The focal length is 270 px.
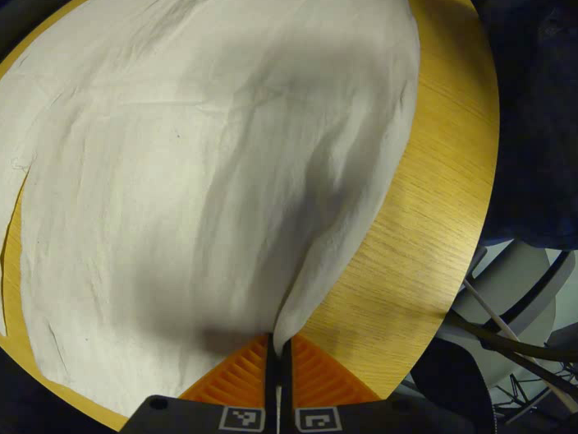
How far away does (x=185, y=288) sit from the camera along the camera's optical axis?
0.410ft

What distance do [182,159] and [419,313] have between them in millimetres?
162

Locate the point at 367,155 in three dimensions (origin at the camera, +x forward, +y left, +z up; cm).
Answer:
(12.6, -4.0, 3.6)

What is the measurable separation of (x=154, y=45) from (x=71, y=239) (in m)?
0.160

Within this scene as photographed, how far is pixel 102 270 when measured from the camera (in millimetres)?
123

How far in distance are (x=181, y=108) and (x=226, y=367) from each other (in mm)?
152

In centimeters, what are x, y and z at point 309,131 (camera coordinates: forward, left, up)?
(12.8, -1.0, 4.9)

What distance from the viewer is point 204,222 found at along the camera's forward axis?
0.415 feet

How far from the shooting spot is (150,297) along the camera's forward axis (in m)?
0.124

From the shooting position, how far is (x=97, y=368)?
12.2 centimetres

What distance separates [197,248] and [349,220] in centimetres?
7.7

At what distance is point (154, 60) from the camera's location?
12.9cm

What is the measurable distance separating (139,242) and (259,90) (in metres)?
0.114

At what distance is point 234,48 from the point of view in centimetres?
12.9

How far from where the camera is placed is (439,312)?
0.415 ft

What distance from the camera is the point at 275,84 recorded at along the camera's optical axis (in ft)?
0.421

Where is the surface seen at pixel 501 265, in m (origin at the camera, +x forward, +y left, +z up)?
(0.397, -0.434, -0.103)

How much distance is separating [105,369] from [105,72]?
0.244 metres
